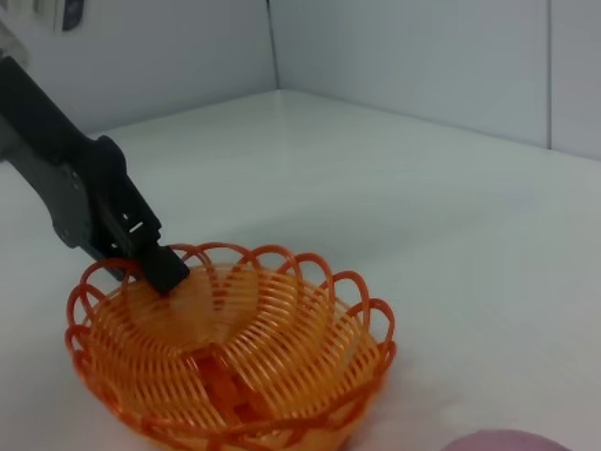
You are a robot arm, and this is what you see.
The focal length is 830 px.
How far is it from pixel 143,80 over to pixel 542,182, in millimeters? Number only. 449
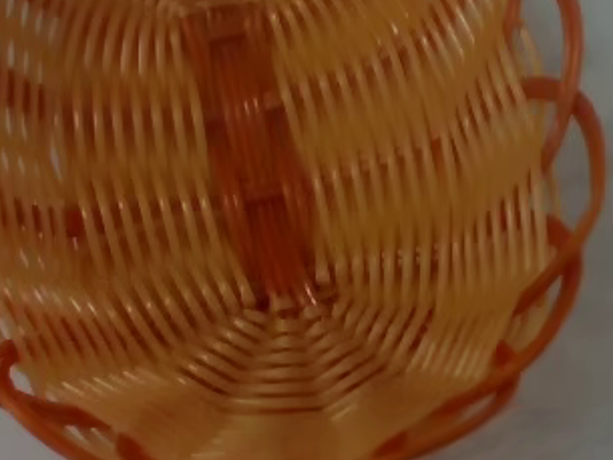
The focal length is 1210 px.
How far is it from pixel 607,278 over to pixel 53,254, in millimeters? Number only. 108
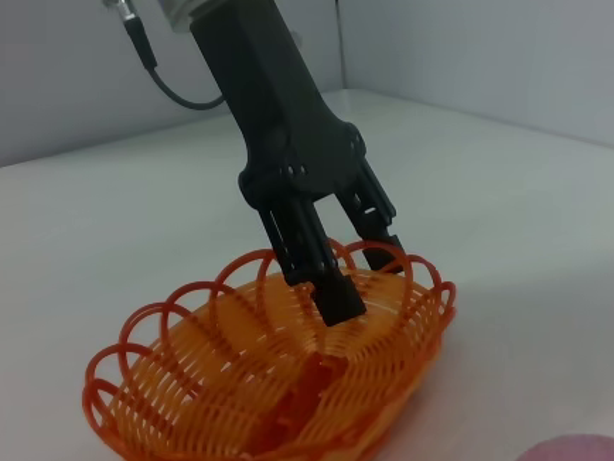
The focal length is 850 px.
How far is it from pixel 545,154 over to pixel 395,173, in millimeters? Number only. 112
